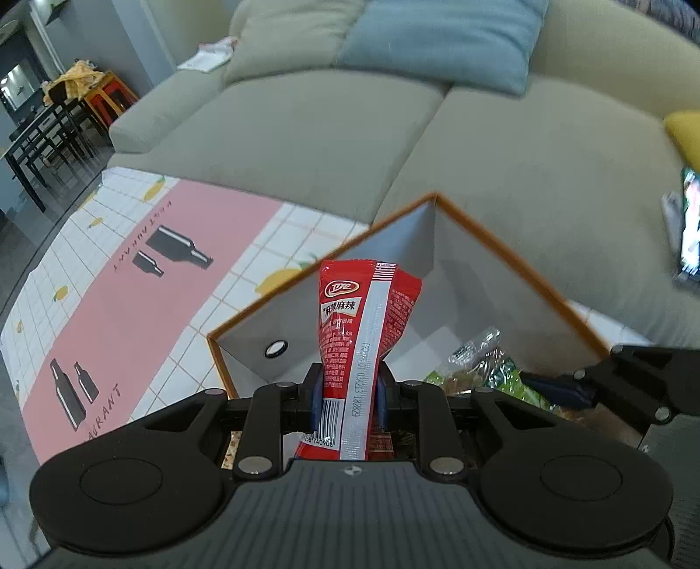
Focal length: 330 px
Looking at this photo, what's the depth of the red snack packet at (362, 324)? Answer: The red snack packet at (362, 324) lies at roughly 139 millimeters from the camera.
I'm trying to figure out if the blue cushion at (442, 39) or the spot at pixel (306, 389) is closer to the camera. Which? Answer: Of the blue cushion at (442, 39) and the spot at pixel (306, 389), the lower depth value goes to the spot at pixel (306, 389).
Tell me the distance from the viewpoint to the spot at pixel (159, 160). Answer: The estimated depth of the spot at pixel (159, 160) from the camera is 645 millimeters.
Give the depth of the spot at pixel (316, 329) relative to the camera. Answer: Judging by eye, the spot at pixel (316, 329) is 293 millimeters from the camera.
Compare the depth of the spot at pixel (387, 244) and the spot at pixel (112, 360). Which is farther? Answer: Comparing how far the spot at pixel (387, 244) and the spot at pixel (112, 360) are from the camera, the farther is the spot at pixel (112, 360).
